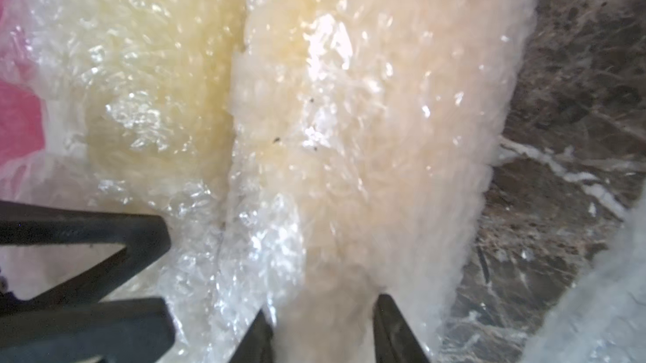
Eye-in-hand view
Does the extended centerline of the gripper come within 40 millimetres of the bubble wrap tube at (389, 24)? no
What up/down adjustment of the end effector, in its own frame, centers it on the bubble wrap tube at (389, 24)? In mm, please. 80 millimetres up
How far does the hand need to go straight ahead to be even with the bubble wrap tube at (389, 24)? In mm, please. 13 millimetres
